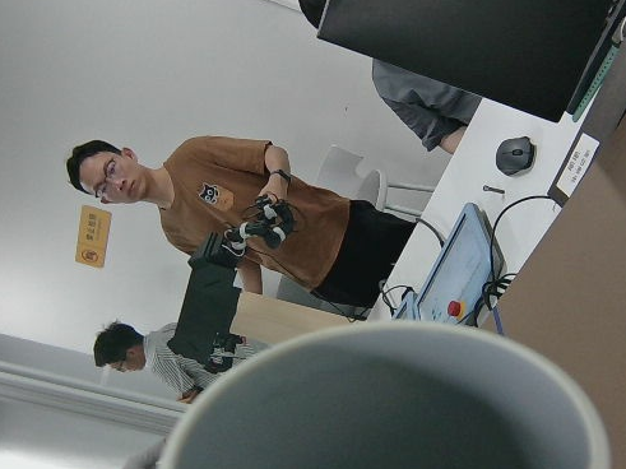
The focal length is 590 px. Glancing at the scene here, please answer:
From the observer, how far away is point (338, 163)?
249.2 centimetres

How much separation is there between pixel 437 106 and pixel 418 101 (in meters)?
0.059

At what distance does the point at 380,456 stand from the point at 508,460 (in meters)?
0.034

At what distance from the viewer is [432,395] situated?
15.4cm

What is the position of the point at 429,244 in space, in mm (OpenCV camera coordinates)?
(288, 24, 1453)

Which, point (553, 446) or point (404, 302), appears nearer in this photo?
point (553, 446)

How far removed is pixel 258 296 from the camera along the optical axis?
1779 millimetres

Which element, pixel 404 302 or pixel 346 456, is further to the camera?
pixel 404 302

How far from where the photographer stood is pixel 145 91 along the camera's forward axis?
106.24 inches

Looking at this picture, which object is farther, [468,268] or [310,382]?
[468,268]

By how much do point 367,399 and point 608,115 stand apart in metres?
0.699

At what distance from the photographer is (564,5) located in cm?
65.8

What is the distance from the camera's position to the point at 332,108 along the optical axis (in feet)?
8.950

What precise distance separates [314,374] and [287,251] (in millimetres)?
1878

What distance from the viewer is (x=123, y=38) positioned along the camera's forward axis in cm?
256.3

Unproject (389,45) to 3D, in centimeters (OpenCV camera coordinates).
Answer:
(8.6, -21.2, 65.1)

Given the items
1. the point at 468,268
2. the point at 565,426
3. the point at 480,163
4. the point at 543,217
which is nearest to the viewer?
the point at 565,426

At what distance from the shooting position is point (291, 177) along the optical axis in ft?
6.779

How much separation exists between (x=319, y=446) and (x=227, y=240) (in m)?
1.511

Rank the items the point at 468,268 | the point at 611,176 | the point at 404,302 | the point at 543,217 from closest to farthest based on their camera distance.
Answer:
the point at 611,176, the point at 543,217, the point at 468,268, the point at 404,302

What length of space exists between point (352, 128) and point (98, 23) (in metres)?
1.192

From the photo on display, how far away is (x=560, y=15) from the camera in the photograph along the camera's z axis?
2.169 ft

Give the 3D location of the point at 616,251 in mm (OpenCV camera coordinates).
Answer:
(310, 18, 590)
